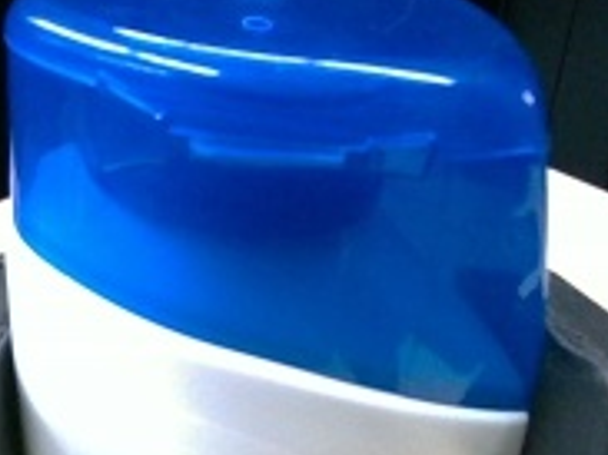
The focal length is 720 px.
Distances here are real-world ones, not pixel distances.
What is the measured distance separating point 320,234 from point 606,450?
37 mm

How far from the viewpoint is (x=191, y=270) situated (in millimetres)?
60

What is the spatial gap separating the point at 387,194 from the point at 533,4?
133.9 cm

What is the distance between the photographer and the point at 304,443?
6.6cm

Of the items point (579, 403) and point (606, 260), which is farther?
point (606, 260)

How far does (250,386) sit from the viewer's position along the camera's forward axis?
0.206 feet

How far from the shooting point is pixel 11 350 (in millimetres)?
73

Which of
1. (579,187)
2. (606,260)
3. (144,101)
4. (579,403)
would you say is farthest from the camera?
(579,187)

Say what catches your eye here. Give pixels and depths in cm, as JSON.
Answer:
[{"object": "bottle", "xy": [264, 343], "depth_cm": 6.3}]

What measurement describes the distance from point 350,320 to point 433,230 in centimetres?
1.0

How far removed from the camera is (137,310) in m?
0.06

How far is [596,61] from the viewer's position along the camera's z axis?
4.206 feet

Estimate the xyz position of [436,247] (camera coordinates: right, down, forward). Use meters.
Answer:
(0.011, 0.002, 0.063)

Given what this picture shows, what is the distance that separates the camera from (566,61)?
4.290ft

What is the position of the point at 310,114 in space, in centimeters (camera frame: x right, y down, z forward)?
(0.0, -0.9, 5.6)

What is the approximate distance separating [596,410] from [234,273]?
39mm

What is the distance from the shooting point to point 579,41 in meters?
1.28

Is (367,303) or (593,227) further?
(593,227)
